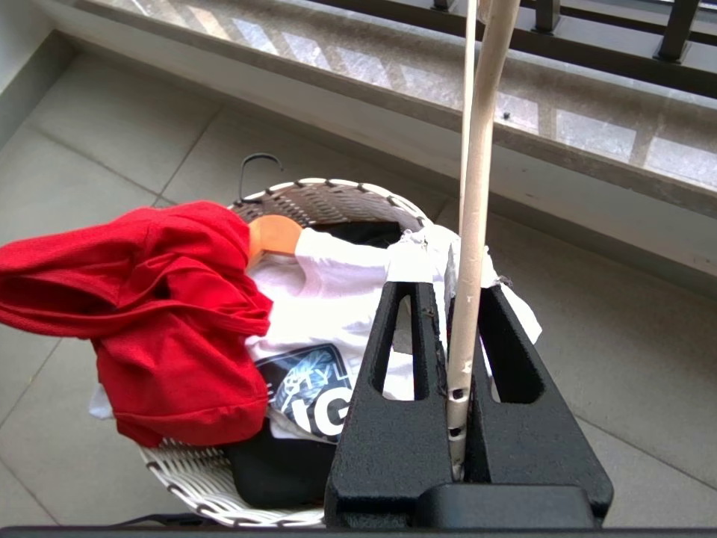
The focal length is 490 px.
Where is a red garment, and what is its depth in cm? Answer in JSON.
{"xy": [134, 282], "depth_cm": 43.2}
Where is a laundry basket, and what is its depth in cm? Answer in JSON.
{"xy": [313, 200], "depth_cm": 53.5}
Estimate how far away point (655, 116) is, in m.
0.495
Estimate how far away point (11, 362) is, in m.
0.998
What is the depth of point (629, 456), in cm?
64.0
